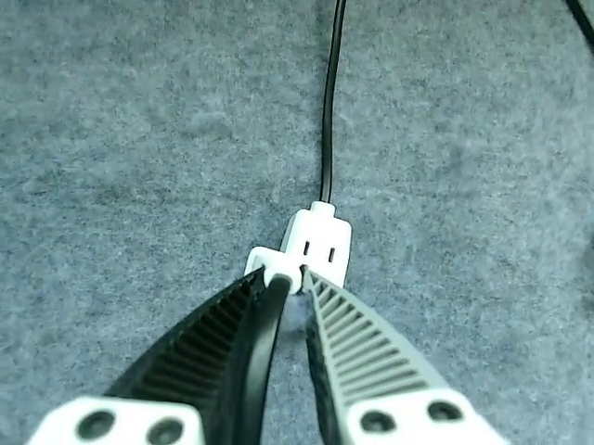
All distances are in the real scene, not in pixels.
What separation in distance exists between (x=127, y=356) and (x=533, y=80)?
264 millimetres

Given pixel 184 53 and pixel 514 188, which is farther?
pixel 514 188

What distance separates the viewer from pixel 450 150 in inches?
9.07

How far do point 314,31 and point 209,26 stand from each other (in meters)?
0.054

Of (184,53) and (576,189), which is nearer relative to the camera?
(184,53)

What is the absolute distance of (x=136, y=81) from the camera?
197 millimetres

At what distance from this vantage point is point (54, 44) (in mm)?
191

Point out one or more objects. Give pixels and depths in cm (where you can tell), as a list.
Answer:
- outlet socket [317, 245]
- white plug [263, 261]
- grey carpet [112, 138]: 19.3 cm

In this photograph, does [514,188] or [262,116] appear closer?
[262,116]

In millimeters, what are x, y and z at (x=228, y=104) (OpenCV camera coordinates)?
(-33, -58, 206)

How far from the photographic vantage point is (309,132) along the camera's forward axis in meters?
0.214

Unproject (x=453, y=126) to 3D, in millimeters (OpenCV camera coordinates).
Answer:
(86, -53, 232)

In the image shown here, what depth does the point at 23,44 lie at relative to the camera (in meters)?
0.188

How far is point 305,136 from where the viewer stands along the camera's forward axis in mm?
213

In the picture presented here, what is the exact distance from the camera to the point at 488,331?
0.227 m

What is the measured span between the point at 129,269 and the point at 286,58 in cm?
12.9

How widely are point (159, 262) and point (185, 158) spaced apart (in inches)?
1.98

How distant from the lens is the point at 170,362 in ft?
0.289
